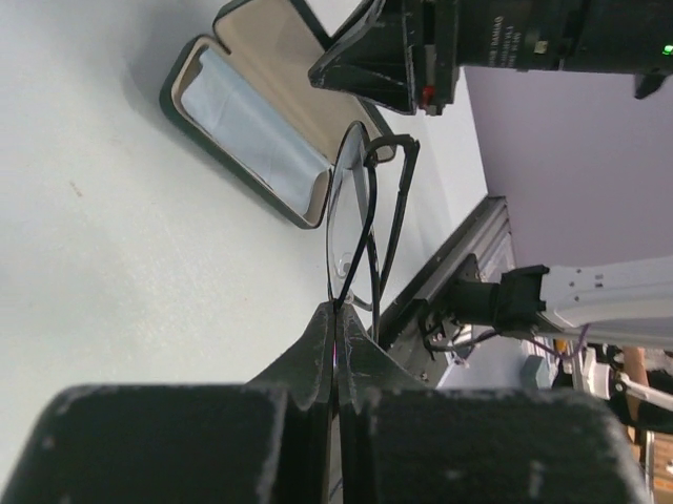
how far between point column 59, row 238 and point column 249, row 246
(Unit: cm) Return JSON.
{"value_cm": 13.2}
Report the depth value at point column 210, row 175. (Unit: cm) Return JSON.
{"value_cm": 30.0}
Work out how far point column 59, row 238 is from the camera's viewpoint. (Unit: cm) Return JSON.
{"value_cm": 22.5}
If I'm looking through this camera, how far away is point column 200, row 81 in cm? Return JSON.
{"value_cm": 27.8}
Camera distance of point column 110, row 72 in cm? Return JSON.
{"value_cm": 24.7}
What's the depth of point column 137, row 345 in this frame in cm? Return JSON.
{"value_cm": 25.7}
